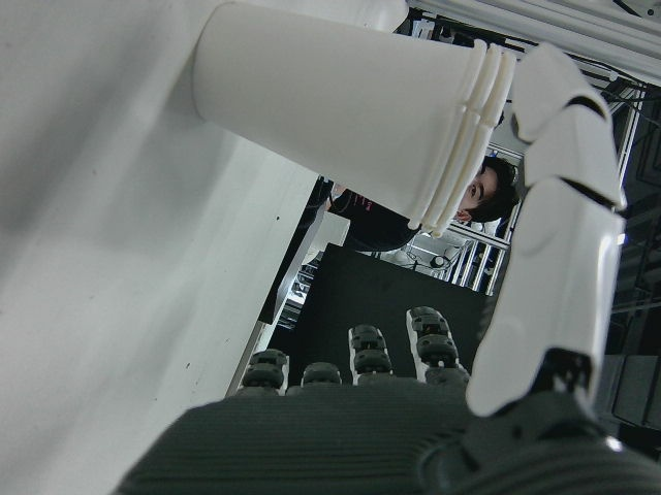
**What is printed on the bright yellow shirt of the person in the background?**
The person's shirt is black, not bright yellow, with a little reddish marking on it.

**How far back from the lens is the cup near (332, 104)? Answer in a sentence.**
The camera is separated from the cup near (332, 104) by 175 mm.

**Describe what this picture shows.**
A robotic hand with white and black fingers is beside a white stack of cups on a pale surface, with a dark-haired person and metal framework in the background, all seen at a tilted angle.

**Work out how far the spot at pixel (145, 432) is from the camera's viewpoint. Answer in a sentence.**
In camera coordinates, the spot at pixel (145, 432) has a depth of 292 mm.

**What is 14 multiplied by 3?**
It's 42.

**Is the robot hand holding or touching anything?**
Its white thumb is right by the rims of the white cups and may be touching them, but the hand isn't clearly gripping anything.

